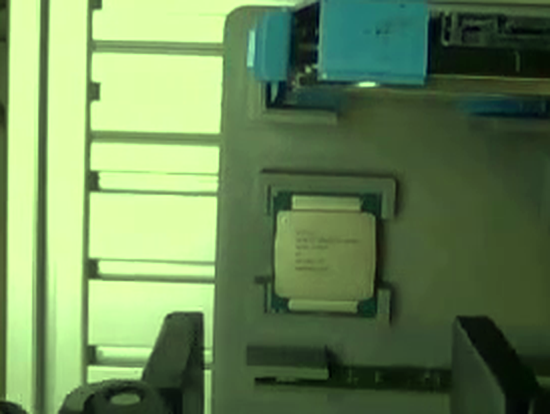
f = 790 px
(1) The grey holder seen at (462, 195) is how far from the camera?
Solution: 346 mm.
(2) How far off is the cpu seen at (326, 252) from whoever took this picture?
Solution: 337 mm.
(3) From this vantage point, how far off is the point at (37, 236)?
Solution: 358 mm.
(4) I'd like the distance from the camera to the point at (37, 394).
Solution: 371 mm.
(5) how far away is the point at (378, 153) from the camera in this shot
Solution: 343 mm.
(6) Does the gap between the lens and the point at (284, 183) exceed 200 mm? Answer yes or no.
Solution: Yes.
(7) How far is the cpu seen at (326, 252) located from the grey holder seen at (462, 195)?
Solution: 65 mm.
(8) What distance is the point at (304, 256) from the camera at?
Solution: 337 mm.
